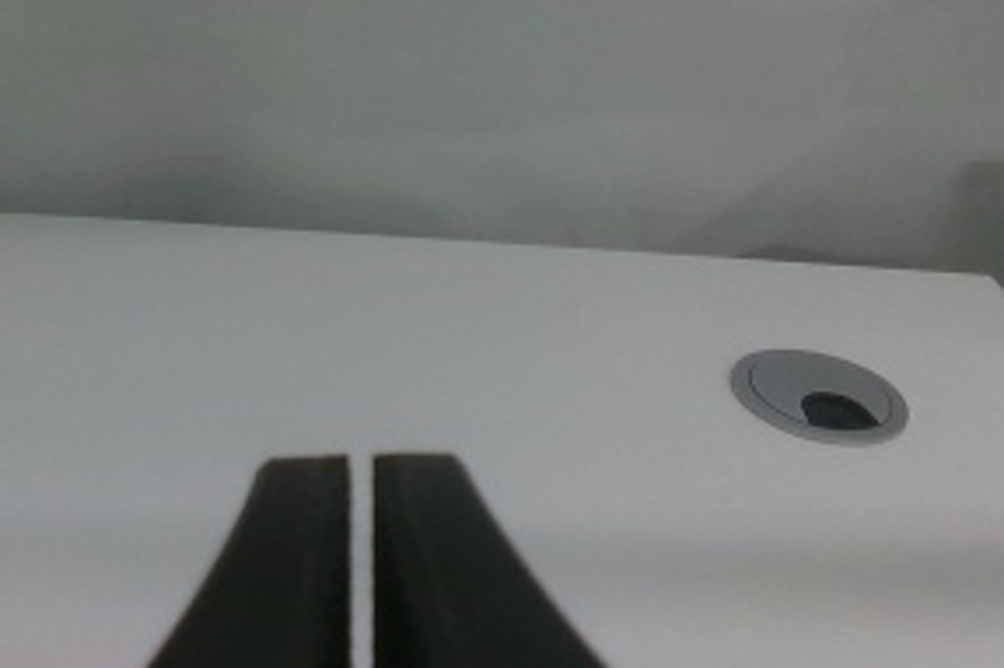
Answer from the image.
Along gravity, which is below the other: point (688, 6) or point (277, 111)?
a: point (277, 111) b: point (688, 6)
a
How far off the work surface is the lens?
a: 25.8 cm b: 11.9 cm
a
